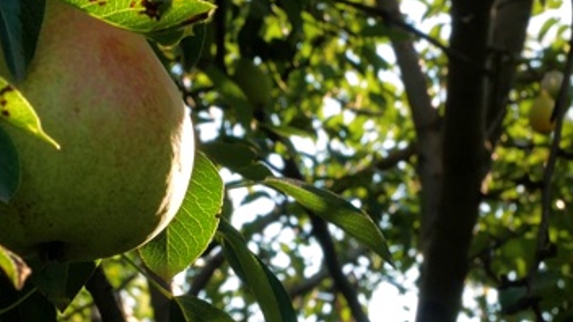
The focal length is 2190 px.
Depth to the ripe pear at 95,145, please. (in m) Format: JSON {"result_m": 0.687}
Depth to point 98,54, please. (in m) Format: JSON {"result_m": 0.711}
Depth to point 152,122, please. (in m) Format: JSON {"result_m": 0.700}
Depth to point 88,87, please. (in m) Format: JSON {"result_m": 0.695}
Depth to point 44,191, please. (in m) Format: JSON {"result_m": 0.688}
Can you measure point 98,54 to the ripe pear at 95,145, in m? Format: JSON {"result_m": 0.038}
